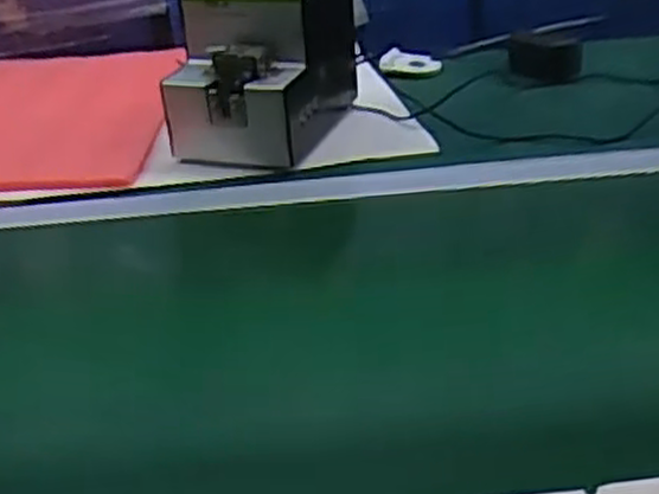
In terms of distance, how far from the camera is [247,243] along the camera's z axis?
1.300 metres

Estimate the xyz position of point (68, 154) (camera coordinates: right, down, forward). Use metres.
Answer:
(-0.253, -0.089, 0.843)

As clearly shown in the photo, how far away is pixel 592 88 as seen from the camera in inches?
36.91

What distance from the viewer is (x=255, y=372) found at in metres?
1.323

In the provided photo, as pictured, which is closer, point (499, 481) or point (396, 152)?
point (396, 152)

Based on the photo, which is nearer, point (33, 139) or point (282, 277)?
point (33, 139)

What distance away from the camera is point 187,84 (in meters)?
0.794

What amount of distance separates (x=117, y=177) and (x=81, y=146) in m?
0.096

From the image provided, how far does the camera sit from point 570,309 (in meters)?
1.240

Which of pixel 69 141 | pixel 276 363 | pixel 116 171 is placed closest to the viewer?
pixel 116 171

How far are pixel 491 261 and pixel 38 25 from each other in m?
0.694

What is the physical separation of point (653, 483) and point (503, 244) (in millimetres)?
849

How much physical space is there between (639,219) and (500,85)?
0.319 meters

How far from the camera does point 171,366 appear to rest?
50.95 inches

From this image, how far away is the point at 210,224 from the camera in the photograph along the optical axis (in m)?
1.286

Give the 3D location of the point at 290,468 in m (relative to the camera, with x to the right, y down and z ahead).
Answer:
(-0.059, 0.339, 1.328)

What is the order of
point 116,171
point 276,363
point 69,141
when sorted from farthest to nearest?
point 276,363 > point 69,141 > point 116,171

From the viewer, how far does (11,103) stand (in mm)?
1008

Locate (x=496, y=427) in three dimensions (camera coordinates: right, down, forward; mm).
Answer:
(243, 264, 1285)

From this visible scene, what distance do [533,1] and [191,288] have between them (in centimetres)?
62.0

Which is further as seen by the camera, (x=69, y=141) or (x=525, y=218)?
(x=525, y=218)

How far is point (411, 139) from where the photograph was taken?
858 mm

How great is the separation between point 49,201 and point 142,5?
0.419 meters
